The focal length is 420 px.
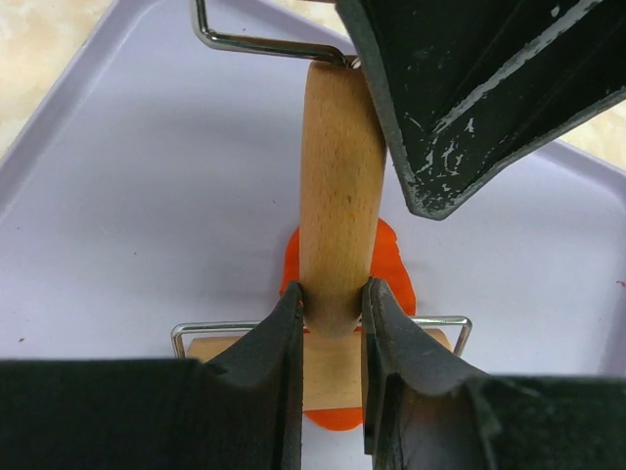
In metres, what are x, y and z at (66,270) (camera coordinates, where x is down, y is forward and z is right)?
(0.017, 0.205, -0.115)

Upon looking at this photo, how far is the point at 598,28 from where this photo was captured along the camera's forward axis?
79 millimetres

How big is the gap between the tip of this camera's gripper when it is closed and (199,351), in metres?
0.06

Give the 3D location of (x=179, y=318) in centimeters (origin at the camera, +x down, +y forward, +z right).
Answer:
(3.9, 20.1, -6.2)

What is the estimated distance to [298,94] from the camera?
227mm

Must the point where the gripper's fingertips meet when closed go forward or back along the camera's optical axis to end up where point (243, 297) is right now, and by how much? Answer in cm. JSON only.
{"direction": "forward", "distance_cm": 5.5}

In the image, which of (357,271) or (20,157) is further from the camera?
(20,157)

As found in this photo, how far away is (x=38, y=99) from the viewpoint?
0.732 feet

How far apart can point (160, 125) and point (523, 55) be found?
0.18 m

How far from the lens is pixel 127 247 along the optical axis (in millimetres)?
207

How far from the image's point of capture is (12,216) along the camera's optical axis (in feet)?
0.69

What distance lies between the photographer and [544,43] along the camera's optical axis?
0.08m

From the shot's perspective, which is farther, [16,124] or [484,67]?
[16,124]

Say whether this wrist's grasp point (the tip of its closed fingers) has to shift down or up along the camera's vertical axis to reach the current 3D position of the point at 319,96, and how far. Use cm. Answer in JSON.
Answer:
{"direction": "up", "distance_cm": 5.3}

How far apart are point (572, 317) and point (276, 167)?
17.0 centimetres

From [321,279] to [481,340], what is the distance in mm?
116

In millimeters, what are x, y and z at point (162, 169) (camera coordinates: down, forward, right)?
(-32, 216, -75)

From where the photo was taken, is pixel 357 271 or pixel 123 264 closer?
pixel 357 271

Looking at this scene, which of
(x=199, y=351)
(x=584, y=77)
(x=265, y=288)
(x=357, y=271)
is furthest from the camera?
(x=265, y=288)

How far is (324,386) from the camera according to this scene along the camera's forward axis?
0.16 m

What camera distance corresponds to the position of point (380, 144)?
11.0 centimetres

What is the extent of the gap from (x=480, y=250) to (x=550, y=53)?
0.468ft

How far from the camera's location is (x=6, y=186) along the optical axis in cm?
21.2

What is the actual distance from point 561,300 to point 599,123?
0.11m

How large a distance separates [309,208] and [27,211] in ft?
0.54

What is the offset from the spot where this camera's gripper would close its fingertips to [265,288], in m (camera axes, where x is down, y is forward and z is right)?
(0.006, 0.056, -0.032)

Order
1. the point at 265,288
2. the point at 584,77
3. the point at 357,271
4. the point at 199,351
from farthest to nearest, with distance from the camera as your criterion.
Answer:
1. the point at 265,288
2. the point at 199,351
3. the point at 357,271
4. the point at 584,77
